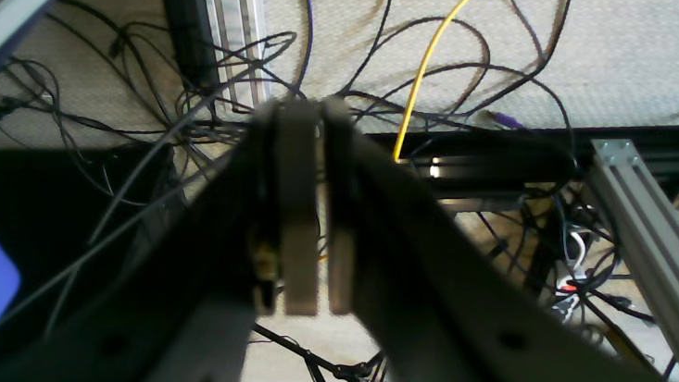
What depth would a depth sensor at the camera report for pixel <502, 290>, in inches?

2.7

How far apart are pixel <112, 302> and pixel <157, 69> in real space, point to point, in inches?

28.0

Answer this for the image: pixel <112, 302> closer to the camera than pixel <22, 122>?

yes

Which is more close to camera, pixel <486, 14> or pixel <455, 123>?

pixel <486, 14>

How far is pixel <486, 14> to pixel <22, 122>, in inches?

28.3

